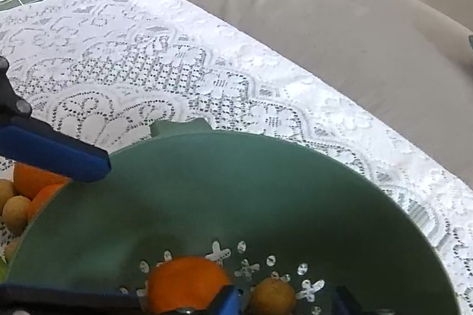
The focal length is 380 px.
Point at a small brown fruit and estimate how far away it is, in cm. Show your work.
Pixel: (273, 301)
Endpoints: (250, 301), (295, 296)
Span in the image = √((295 − 250)² + (301 − 296)²) = 45 px
True span ≈ 2.6 cm
Depth = focal length × true span ÷ span in the image = 380 × 2.6 ÷ 45 = 22.0 cm
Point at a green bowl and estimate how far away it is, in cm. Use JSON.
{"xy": [189, 187], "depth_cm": 21.0}
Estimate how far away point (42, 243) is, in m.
0.144
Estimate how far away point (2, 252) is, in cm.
20.3
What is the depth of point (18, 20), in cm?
41.2
